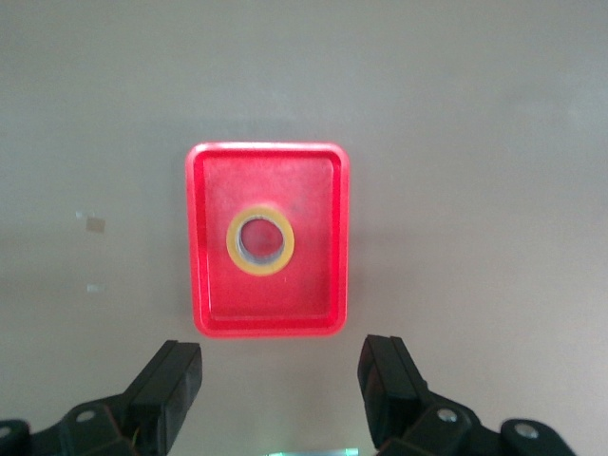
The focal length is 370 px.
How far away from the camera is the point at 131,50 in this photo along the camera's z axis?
0.584 metres

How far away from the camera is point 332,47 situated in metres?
0.598

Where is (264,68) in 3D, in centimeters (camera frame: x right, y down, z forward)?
(-6.8, -26.3, 59.8)

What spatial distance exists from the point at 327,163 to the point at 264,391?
0.439 meters

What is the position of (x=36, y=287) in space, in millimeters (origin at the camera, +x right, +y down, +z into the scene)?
(-473, 102, 638)

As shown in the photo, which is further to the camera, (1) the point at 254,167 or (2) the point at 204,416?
(2) the point at 204,416

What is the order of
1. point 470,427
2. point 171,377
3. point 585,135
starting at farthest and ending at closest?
point 585,135 → point 171,377 → point 470,427

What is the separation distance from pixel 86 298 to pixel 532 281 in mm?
813

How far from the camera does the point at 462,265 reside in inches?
26.39

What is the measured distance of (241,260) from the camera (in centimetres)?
60.7

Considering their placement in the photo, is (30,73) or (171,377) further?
(30,73)

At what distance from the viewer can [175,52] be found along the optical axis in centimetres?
58.8

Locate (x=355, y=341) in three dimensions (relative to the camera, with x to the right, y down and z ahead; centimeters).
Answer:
(9.2, 20.9, 68.5)

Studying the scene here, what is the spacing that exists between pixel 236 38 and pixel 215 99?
10.2 centimetres

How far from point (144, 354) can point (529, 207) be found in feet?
2.457

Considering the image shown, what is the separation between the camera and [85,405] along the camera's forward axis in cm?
15.1

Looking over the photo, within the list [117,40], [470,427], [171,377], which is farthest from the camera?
[117,40]

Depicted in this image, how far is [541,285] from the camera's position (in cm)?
68.5

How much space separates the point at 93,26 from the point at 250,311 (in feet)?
1.745

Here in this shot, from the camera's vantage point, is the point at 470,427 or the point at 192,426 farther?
the point at 192,426

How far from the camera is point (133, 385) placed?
0.579 feet

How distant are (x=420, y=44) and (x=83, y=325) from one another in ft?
2.496

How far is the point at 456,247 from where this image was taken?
66.4cm
